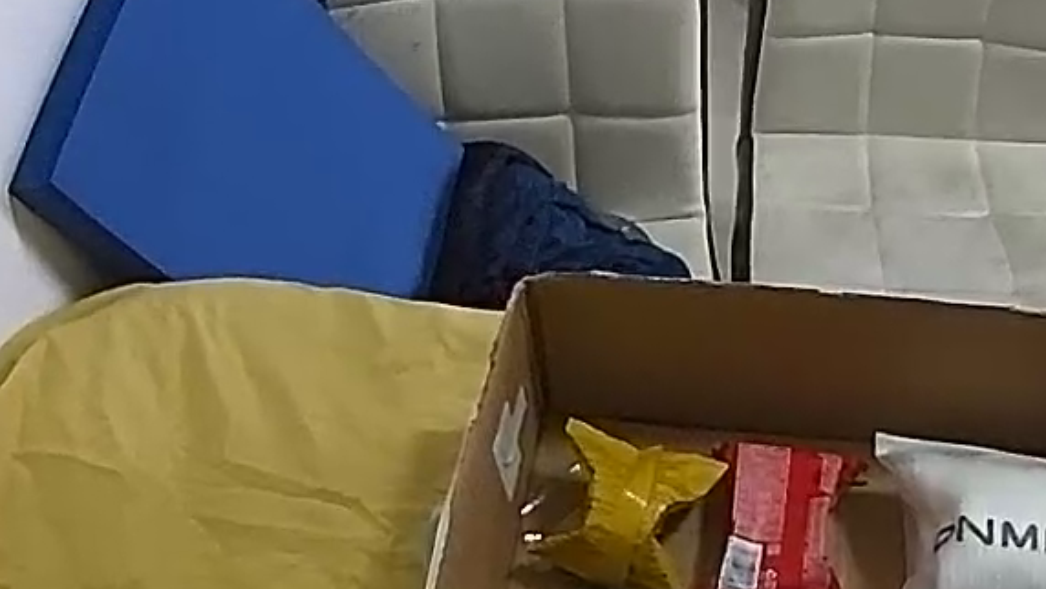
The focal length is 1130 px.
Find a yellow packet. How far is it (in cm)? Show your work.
Pixel: (597, 524)
Opposite edges: (591, 584), (639, 446)
Span in pixels = sqrt((639 - 591)**2 + (584 - 446)**2) = 146 px
Real span ~ 7.1 cm
Distance from the camera = focal length * real span / span in pixels = 1130 * 7.1 / 146 = 55.0 cm
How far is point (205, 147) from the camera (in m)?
0.743
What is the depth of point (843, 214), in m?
1.202
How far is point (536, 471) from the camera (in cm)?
59.4
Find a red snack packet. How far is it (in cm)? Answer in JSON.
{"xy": [768, 573], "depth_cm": 53.2}
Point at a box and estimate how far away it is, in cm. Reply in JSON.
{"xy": [637, 357], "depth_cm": 57.9}
